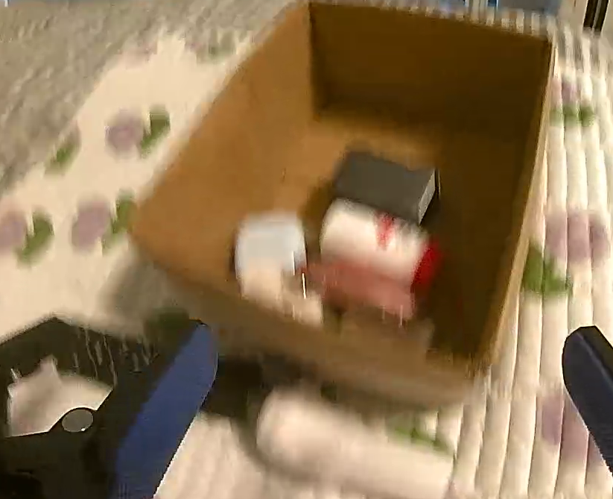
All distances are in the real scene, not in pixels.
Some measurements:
[request] Length of the straight line joining the spot at (284, 76) and the spot at (258, 130)?
[reply] ~45 millimeters.
[request] For the log: distance between the spot at (231, 260) and the spot at (373, 207)?
[reply] ~107 millimeters.
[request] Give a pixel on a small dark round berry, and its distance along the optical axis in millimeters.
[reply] Not in view.
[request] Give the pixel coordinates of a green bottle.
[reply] Not visible.
[request] What's the depth to the bottle located at (351, 450)?
[reply] ~209 millimeters.
[request] Give me the depth of the box located at (378, 368).
[reply] ~188 millimeters.
